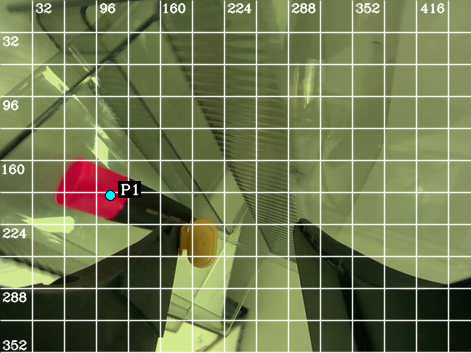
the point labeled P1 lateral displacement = Left: 6.8 cm.
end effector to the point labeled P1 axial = 1.7 cm.
